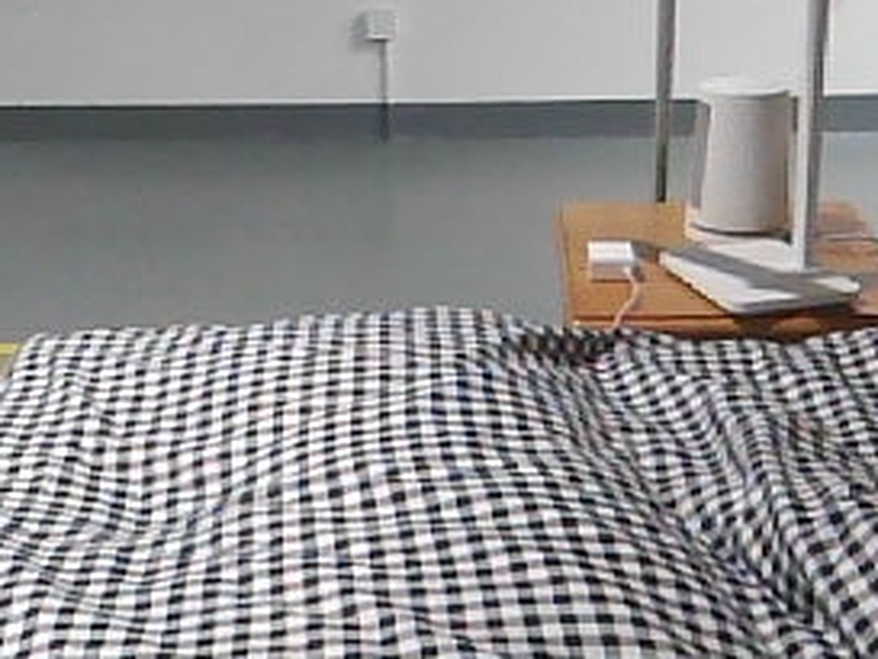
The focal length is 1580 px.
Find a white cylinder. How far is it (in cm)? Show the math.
Pixel: (744, 155)
Endpoints: (738, 236), (746, 82)
Size in the image = sqrt((746 - 738)^2 + (236 - 82)^2) = 154 px
True size ≈ 18.5 cm
Depth = focal length * true size / size in the image = 1580 * 18.5 / 154 = 189.8 cm
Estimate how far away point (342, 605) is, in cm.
93.3
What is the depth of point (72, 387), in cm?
134.5
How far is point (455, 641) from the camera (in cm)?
89.2
